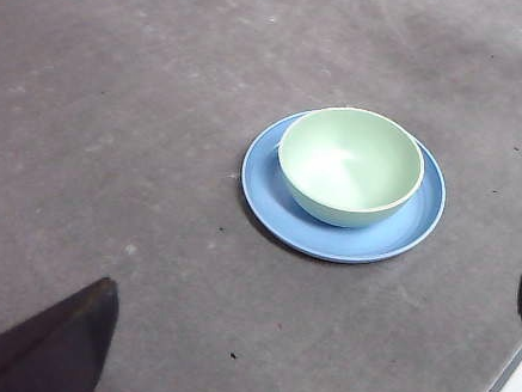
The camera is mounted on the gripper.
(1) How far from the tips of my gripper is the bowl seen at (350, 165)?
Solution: Around 44 cm
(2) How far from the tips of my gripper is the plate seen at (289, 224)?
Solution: Around 39 cm
